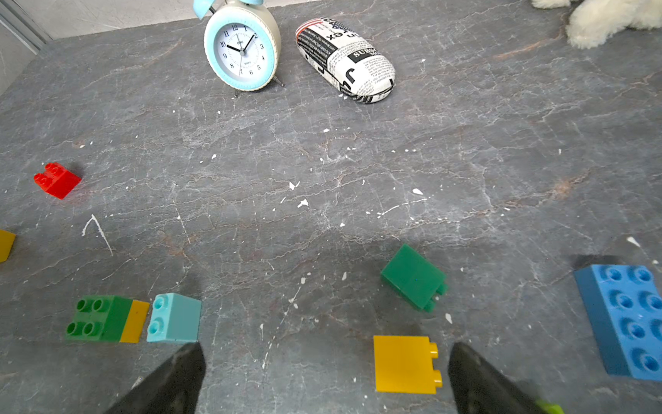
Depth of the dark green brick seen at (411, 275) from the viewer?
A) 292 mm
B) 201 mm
B
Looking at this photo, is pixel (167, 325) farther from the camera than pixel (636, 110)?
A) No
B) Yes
A
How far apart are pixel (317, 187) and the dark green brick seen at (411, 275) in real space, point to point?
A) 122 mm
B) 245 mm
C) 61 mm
A
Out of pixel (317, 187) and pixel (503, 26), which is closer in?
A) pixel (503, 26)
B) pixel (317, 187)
B
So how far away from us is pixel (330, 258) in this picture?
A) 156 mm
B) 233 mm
B
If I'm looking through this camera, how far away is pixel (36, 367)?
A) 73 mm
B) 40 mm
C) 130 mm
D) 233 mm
D
